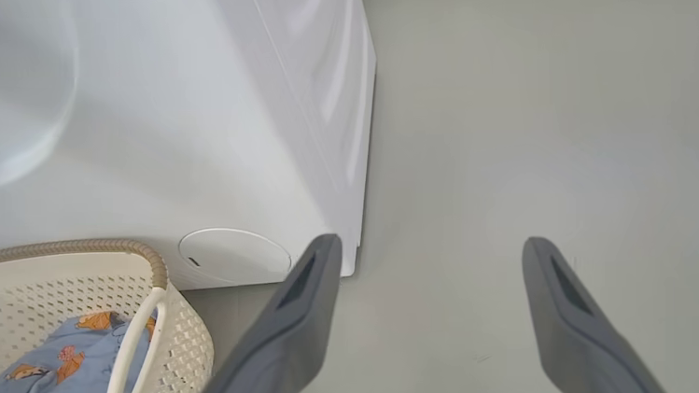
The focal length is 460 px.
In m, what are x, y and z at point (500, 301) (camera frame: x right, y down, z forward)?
(0.153, 0.107, 0.454)

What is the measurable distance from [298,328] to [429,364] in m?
0.39

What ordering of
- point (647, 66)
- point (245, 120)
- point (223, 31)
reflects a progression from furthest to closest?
point (647, 66) > point (245, 120) > point (223, 31)

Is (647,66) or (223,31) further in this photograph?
(647,66)

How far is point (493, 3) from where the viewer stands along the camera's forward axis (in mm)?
783

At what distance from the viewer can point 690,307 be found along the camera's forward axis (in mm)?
392

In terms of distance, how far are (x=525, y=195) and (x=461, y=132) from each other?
0.457ft

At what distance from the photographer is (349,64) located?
1.826ft

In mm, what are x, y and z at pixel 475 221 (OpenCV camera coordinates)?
(146, 30, 521)

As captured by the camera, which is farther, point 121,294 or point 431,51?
point 431,51

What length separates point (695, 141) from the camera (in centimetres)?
49.7

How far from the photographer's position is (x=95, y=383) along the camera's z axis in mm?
508

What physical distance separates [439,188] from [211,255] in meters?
0.27

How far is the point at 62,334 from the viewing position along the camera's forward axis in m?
0.56

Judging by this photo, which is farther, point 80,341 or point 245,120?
point 80,341

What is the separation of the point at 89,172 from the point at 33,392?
27.0 cm

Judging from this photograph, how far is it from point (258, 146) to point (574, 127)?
0.42m

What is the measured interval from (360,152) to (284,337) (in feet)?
1.68

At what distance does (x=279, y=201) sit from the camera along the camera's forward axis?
41.0cm

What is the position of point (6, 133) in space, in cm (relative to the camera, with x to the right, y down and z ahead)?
(-27.2, -5.1, 39.4)

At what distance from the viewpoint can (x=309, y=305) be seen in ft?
0.27

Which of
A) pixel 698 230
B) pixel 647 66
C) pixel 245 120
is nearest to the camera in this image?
pixel 245 120

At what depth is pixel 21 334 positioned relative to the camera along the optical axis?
0.57 meters
